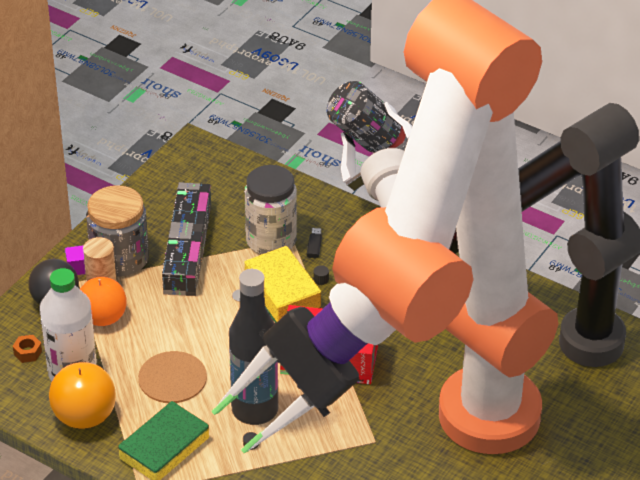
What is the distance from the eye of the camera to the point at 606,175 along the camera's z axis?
97.84 inches

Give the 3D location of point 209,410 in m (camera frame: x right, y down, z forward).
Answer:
(-0.140, 0.216, 2.608)

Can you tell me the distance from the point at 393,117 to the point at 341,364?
0.76m

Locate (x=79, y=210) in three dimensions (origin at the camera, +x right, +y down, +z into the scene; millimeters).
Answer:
(-451, -55, 3851)

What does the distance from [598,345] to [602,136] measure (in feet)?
1.08

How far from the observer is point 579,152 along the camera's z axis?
246.8 centimetres

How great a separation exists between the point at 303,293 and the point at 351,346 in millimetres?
598

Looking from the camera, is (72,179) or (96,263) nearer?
(96,263)

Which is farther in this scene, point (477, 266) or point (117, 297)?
point (117, 297)

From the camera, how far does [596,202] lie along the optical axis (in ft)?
8.23

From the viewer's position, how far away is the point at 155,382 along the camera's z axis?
263.7 centimetres

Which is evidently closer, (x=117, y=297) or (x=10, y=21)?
(x=117, y=297)

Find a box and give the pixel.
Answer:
(186, 239)

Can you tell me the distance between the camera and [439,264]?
6.698 feet

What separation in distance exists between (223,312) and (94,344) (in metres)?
0.20

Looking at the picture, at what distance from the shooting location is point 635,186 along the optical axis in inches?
153.91

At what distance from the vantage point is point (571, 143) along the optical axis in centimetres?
247.2

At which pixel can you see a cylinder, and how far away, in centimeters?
(99,259), 270.1 centimeters

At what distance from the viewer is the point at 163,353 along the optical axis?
2674mm
